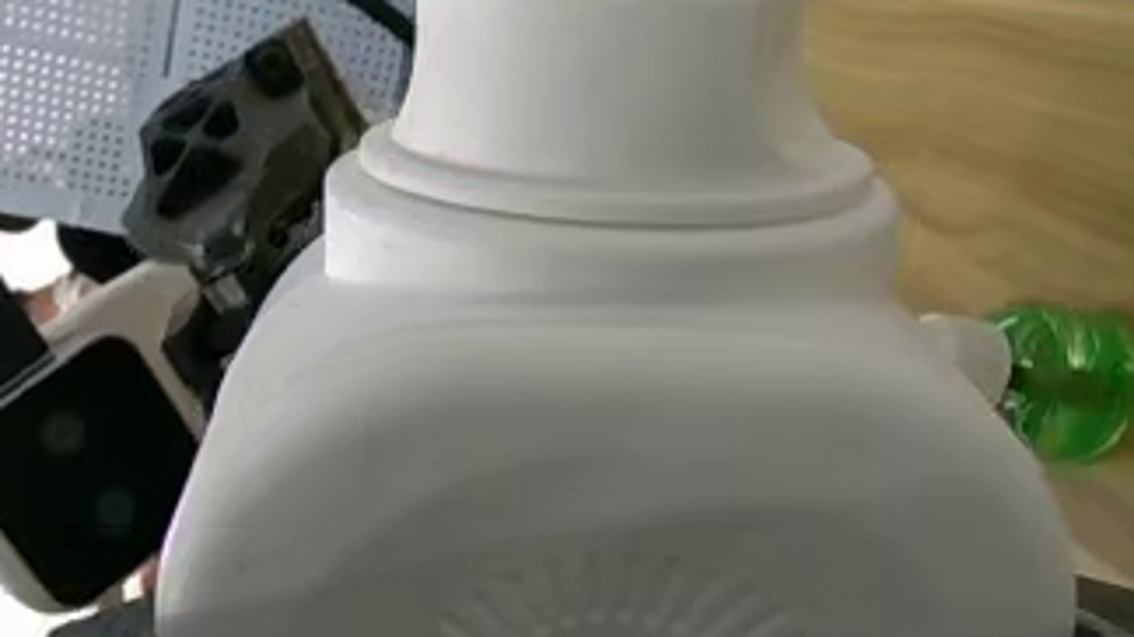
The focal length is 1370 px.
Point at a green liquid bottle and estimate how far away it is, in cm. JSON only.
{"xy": [1072, 393], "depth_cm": 38.7}
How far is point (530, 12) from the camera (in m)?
0.077
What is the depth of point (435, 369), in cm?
7.5
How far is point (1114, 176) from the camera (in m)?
0.421
